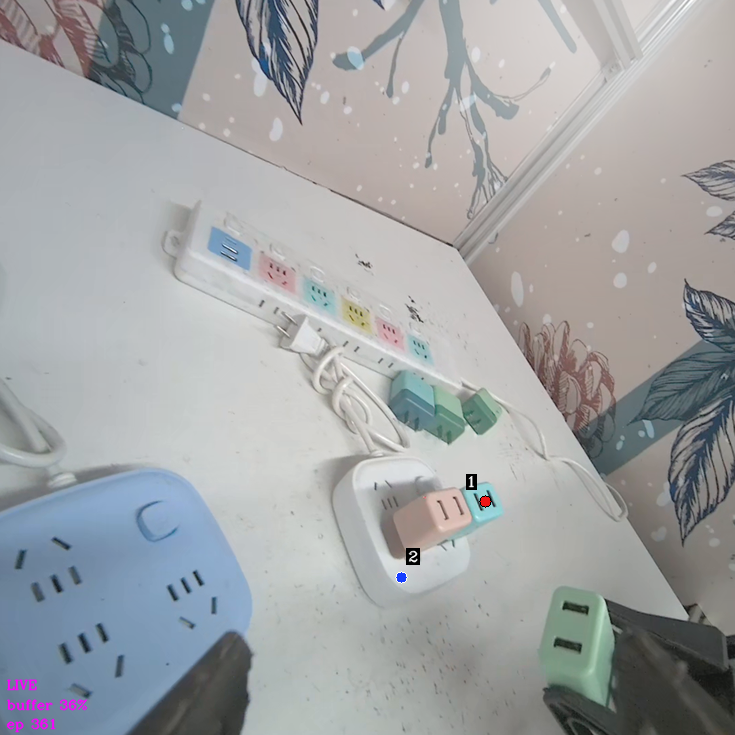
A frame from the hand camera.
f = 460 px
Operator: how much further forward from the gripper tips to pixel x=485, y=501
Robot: 20.3 centimeters
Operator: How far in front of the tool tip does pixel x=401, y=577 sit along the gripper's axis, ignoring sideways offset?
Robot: 15.7 centimeters
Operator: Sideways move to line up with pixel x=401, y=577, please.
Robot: left by 1.6 centimeters
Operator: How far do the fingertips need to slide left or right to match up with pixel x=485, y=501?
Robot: right by 4.5 centimeters
